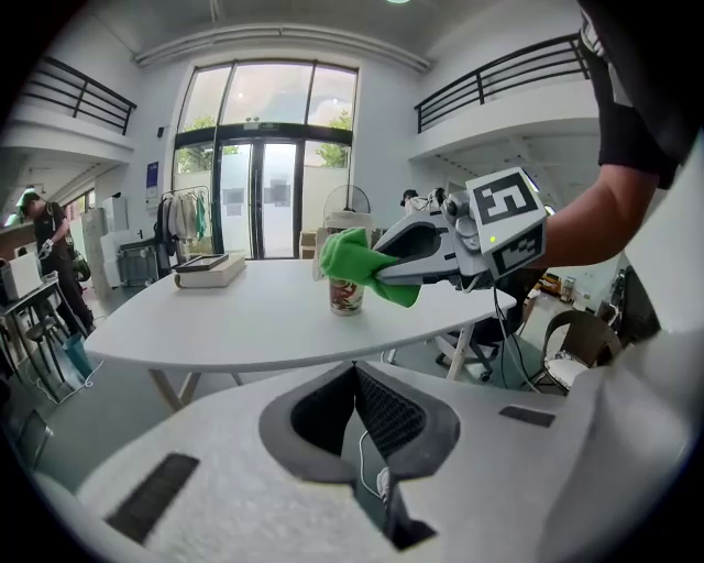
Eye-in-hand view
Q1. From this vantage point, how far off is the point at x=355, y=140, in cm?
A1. Its depth is about 258.1 cm.

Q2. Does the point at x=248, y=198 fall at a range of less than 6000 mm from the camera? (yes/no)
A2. Yes

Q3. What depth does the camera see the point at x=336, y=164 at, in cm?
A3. About 288.8 cm from the camera.

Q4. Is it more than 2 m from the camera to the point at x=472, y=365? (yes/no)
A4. No

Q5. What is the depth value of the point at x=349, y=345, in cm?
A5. That's 24.1 cm.

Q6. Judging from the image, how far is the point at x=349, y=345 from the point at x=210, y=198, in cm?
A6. 369.3 cm

